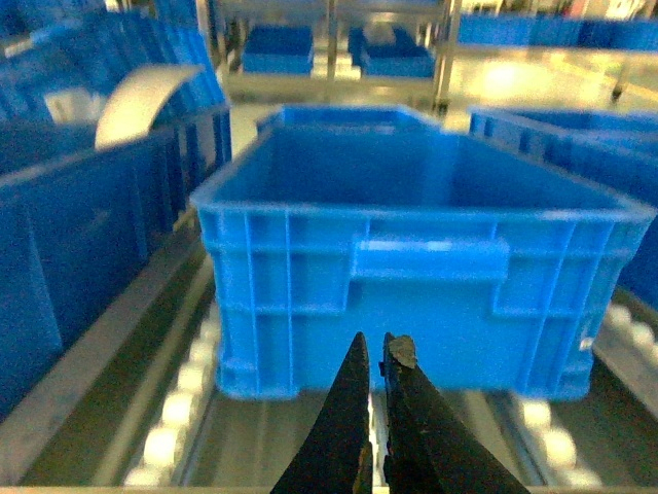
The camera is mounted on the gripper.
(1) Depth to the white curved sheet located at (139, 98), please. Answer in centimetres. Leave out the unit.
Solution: 56.8
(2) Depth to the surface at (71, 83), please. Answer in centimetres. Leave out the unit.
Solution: 62.6
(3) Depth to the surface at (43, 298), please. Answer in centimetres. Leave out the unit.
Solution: 34.2
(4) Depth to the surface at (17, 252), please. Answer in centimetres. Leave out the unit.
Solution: 31.4
